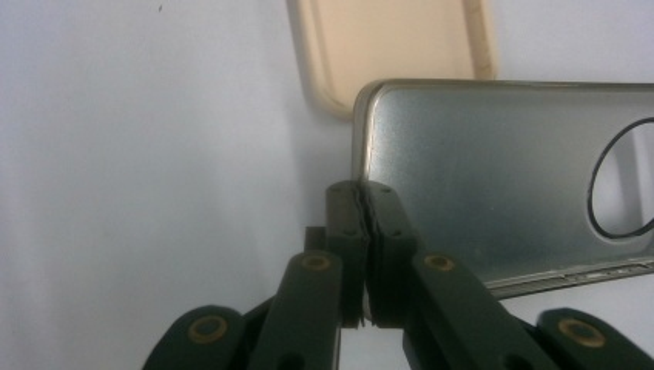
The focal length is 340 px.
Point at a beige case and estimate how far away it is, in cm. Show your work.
Location: (374, 39)
Opposite edges: (307, 59), (494, 59)
Span in pixels = 494 - 307 = 187 px
Real span: about 8.4 cm
Depth = focal length * real span / span in pixels = 340 * 8.4 / 187 = 15.3 cm
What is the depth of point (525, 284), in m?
0.110
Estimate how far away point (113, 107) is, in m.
0.128
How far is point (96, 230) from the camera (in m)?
0.127
